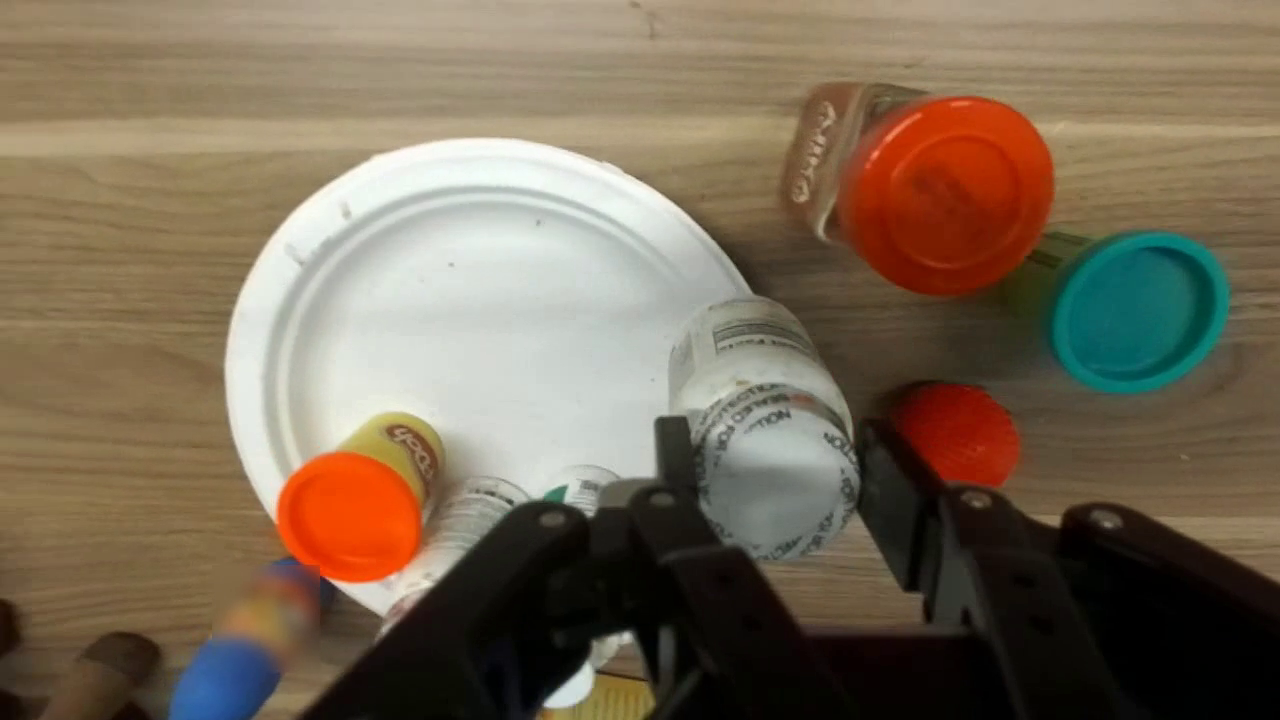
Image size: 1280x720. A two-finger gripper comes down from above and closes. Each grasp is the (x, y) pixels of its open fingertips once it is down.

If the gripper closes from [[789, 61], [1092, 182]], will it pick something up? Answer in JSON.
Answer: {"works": true}

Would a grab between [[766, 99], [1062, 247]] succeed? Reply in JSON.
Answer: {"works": true}

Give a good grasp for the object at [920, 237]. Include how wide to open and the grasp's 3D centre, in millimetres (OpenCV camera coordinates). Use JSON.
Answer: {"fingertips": [[869, 340], [979, 6]], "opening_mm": 85, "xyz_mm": [71, -46, 189]}

